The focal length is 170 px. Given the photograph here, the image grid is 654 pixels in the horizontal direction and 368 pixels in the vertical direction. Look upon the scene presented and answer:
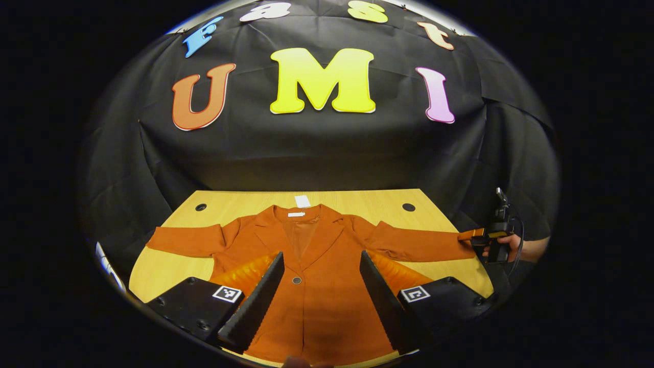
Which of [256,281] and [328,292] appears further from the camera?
[328,292]

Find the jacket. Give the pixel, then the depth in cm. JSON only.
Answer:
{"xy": [311, 266], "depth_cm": 33.8}

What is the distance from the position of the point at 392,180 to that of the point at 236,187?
67.5 cm

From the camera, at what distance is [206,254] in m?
0.329

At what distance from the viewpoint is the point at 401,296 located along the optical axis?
0.061 meters

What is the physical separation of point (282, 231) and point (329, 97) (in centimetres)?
50.1

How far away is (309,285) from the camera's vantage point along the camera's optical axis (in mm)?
286

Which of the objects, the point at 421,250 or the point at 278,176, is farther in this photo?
the point at 278,176

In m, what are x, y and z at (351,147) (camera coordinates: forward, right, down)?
(0.562, 0.088, -0.159)

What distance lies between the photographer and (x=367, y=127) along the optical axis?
520 millimetres

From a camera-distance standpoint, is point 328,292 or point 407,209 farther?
point 407,209

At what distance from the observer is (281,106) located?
18.53 inches

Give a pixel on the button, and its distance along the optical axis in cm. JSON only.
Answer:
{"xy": [296, 280], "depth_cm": 29.6}

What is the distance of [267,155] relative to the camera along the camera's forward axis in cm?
56.2

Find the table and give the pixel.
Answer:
(168, 266)

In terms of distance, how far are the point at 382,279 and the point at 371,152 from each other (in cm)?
55.3

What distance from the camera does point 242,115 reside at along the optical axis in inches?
18.50

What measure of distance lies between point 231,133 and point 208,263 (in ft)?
1.631

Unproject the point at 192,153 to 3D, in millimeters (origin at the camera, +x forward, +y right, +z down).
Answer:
(512, -575, -161)

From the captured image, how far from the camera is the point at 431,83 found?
430mm
